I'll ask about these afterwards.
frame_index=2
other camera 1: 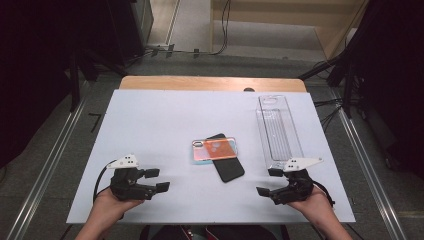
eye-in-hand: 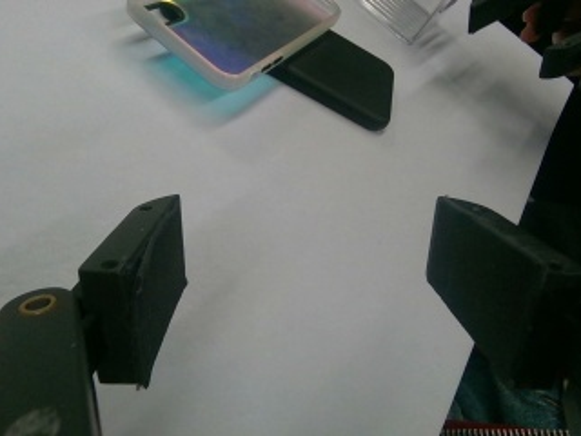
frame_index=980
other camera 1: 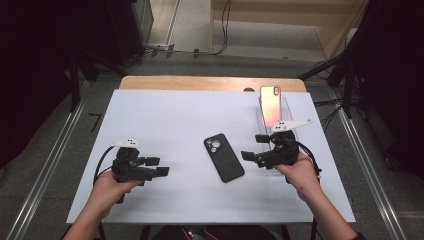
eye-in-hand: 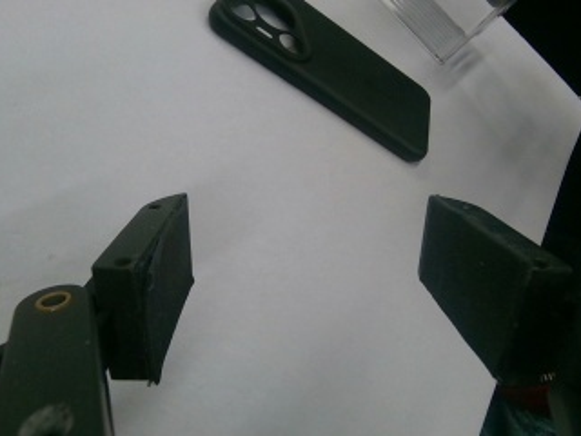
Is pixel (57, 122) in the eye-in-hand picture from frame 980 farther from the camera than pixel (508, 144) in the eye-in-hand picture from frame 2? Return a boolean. False
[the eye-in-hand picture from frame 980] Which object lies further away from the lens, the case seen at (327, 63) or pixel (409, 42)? Pixel (409, 42).
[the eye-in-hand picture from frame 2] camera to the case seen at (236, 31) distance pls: 222 millimeters.
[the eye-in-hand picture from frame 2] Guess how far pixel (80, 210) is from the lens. 150 millimeters.
